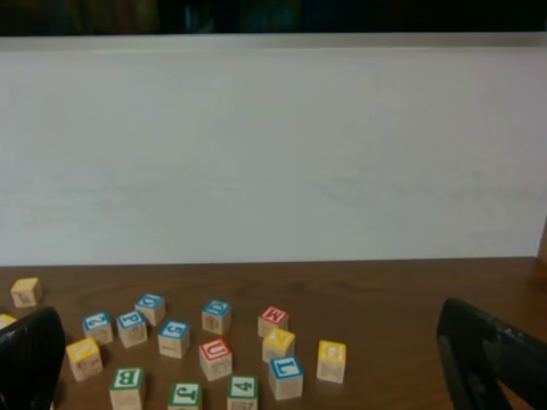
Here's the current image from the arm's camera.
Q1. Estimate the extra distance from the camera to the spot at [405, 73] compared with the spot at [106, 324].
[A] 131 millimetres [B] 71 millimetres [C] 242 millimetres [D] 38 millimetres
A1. A

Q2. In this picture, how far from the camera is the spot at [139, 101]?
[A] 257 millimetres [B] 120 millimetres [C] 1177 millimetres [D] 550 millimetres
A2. D

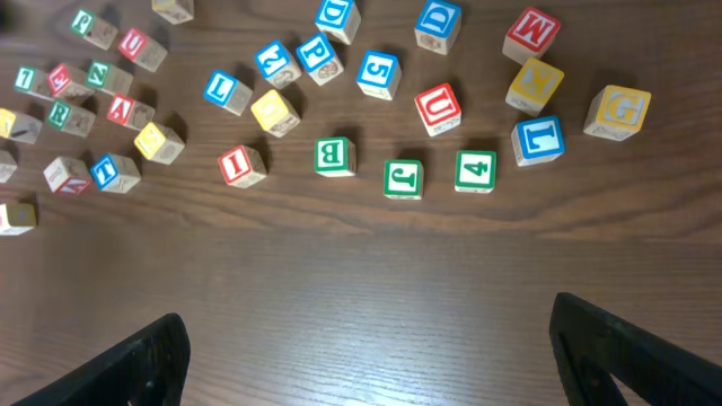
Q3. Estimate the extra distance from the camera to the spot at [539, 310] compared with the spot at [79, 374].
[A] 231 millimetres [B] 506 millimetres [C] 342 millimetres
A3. A

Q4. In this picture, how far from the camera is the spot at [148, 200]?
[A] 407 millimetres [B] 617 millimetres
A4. A

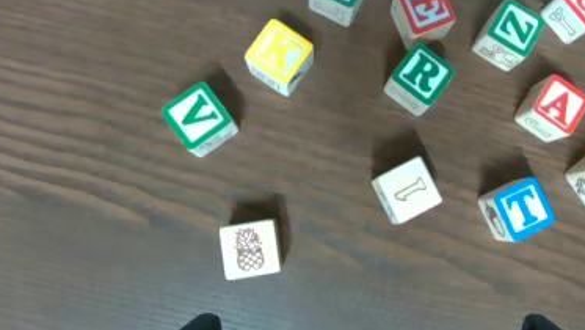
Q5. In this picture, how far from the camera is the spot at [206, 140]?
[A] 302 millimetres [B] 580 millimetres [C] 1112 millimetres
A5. A

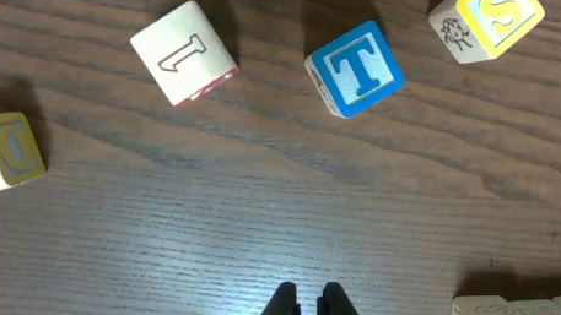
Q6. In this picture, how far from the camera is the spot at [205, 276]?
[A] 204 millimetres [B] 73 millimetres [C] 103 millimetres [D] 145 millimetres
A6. A

